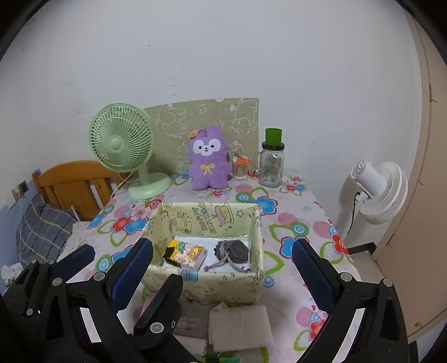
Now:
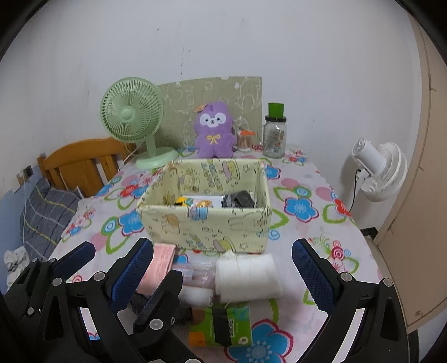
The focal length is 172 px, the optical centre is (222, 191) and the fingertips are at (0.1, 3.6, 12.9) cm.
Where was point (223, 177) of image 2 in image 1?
[216, 221]
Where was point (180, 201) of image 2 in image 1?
[173, 246]
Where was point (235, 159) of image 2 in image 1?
[228, 202]
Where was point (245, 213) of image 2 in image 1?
[237, 278]
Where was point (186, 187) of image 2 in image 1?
[178, 228]
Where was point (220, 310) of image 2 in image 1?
[213, 359]
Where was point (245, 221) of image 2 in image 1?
[237, 283]
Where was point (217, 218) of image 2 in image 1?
[208, 281]
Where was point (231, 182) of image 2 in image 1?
[224, 226]
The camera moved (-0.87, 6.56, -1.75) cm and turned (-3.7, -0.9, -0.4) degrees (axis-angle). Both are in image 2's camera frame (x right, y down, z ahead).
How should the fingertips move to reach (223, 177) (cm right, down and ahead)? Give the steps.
Same point in image 1: (216, 221)
Lens distortion: small
Without the rotation = (216, 221) rotated by (3.7, 0.9, 0.4) degrees = (219, 210)
Parallax in y = 210 - 177 = 33 px
Pixels from centre = 210 - 191 = 19 px
Depth = (focal length × move down - pixels from centre × move ahead) / parallax = (172 × 6.56 - 19 × (-1.75)) / 33 = (1128.32 - (-33.25)) / 33 = 1161.57 / 33 = 35.2 cm
Right of the camera = (x - centre x) × depth / focal length = (223 - 222) × 35.2 / 172 = 0.2 cm
Down from the camera = (y - centre y) × depth / focal length = (177 - 191) × 35.2 / 172 = -2.9 cm
Offset = (right, down, depth) - fingertips = (0.2, -2.9, 35.2) - (0.1, 3.6, 12.9) = (0.1, -6.5, 22.3) cm
Between the fingers? no
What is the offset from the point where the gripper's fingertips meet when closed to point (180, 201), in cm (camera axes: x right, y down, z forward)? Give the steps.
Same point in image 1: (173, 246)
Lens distortion: too large to triangulate
Depth by eye ≈ 34.2 cm
Right of the camera = (x - centre x) × depth / focal length = (180 - 222) × 34.2 / 172 = -8.4 cm
Down from the camera = (y - centre y) × depth / focal length = (201 - 191) × 34.2 / 172 = 2.0 cm
Offset = (right, down, depth) - fingertips = (-8.4, 2.0, 34.2) - (0.1, 3.6, 12.9) = (-8.5, -1.6, 21.3) cm
Between the fingers? no
